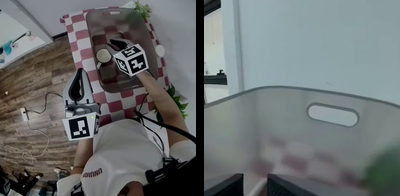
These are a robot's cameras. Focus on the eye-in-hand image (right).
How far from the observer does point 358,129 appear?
0.201 meters

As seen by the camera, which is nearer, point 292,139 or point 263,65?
point 292,139

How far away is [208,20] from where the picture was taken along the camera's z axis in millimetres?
882

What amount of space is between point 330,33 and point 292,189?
2.005 ft

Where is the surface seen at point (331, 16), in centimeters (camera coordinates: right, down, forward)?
(15.8, -36.6, 52.7)

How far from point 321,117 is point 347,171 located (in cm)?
13.0

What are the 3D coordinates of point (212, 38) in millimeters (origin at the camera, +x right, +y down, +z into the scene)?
(-843, -666, 926)

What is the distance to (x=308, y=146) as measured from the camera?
225 mm

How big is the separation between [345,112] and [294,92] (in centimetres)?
8.9

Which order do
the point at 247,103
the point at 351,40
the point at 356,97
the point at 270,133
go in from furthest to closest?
the point at 351,40 > the point at 270,133 > the point at 356,97 > the point at 247,103

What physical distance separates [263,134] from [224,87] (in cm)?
111.6

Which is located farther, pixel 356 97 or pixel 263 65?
pixel 263 65

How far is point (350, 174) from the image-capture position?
0.733 ft

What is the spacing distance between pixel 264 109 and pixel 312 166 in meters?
0.156

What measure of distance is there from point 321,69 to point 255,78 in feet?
1.234

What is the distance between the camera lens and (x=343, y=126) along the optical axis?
20.5cm

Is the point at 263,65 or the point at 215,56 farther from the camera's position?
the point at 215,56

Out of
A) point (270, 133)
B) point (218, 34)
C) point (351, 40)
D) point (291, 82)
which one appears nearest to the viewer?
point (270, 133)

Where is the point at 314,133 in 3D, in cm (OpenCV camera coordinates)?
(2.5, 6.3, 21.7)

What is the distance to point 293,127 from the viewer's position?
8.70 inches

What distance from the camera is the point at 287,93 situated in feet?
0.691

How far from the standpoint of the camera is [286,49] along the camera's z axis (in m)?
0.604

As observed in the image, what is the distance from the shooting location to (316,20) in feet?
1.782
